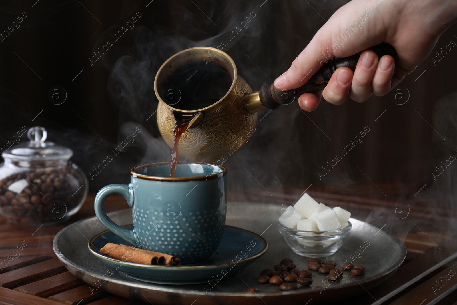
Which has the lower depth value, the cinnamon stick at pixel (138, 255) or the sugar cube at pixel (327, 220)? The cinnamon stick.
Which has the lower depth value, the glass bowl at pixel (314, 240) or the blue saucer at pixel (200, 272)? The blue saucer.
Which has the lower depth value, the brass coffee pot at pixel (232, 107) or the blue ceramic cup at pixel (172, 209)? The blue ceramic cup.
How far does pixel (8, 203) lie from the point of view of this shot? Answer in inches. 24.6 in.
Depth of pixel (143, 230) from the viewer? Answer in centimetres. 48.6 cm.
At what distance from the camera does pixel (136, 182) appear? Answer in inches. 19.1 in.
